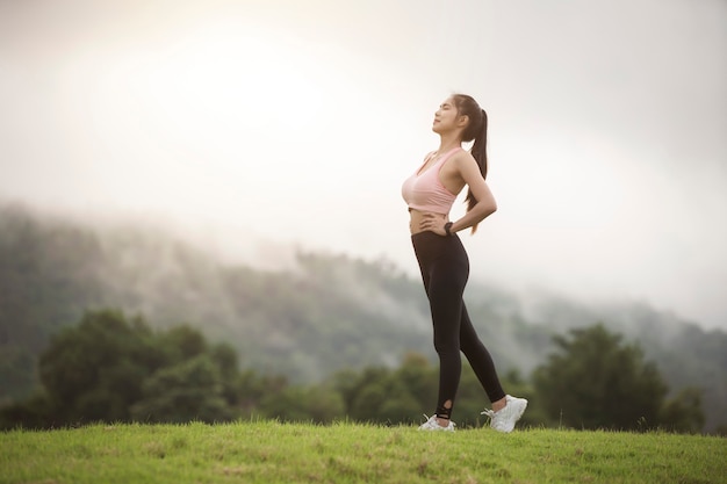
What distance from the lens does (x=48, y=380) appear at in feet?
230

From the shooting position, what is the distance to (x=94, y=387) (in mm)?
69688

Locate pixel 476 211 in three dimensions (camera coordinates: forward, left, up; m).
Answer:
(8.30, -1.33, 0.35)

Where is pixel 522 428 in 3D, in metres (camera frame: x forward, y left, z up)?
(10.14, -2.27, -2.68)

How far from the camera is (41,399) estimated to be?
68.7 metres

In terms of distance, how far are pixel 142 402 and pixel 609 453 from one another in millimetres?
64080

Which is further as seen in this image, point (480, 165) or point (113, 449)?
point (480, 165)

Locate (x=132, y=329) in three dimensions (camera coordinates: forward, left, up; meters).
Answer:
(78.75, 25.61, -9.68)

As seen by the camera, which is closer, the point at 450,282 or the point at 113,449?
the point at 113,449

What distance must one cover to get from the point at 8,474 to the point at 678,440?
817 centimetres

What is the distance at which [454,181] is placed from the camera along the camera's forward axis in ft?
28.2

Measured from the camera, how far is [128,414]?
228ft

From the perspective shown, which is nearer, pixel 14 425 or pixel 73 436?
pixel 73 436

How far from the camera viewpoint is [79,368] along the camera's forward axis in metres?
70.1

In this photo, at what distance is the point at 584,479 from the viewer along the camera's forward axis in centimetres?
704

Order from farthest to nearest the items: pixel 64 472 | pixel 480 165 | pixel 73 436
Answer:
pixel 480 165
pixel 73 436
pixel 64 472

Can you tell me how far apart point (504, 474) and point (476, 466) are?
28 centimetres

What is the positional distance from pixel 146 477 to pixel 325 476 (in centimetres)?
154

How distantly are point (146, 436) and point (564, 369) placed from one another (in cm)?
6056

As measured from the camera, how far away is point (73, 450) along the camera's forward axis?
6871mm

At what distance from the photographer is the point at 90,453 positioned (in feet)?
22.3

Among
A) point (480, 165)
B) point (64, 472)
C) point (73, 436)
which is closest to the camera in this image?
point (64, 472)

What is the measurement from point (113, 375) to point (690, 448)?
69.2m
